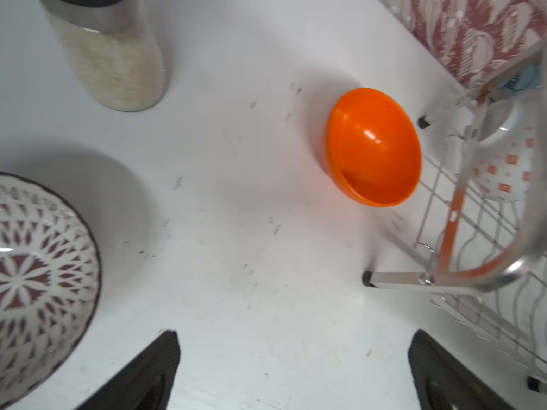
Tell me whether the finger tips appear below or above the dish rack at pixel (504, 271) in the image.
Below.
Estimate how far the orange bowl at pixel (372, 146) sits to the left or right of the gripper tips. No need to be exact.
Right 9 cm.
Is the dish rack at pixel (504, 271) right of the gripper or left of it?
Right.
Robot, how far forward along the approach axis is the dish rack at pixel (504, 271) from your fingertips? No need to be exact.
5 cm.
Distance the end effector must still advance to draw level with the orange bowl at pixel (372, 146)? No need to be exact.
21 cm.
